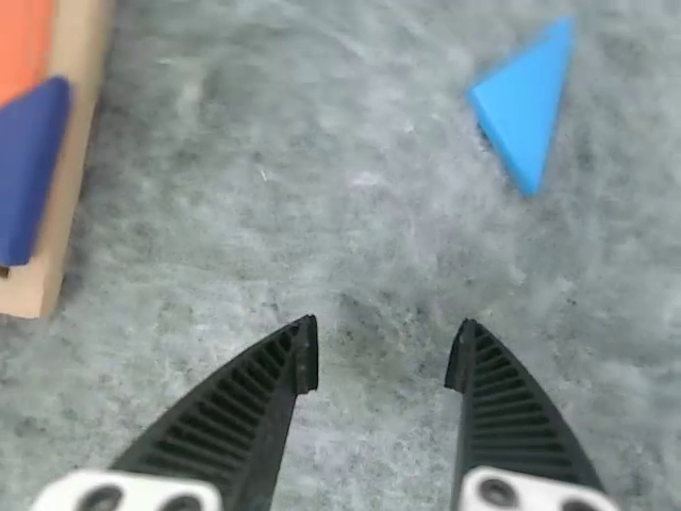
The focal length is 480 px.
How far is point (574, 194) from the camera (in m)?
0.141
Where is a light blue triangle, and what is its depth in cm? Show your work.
Pixel: (527, 101)
Edge pixels: (471, 89), (559, 109)
Size in pixels = √((559 − 471)² + (109 − 89)²) = 90 px
Real size ≈ 2.5 cm
Depth = focal length × real size / size in pixels = 480 × 2.5 / 90 = 13.3 cm
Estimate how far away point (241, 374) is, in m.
0.101
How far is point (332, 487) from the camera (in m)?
0.145
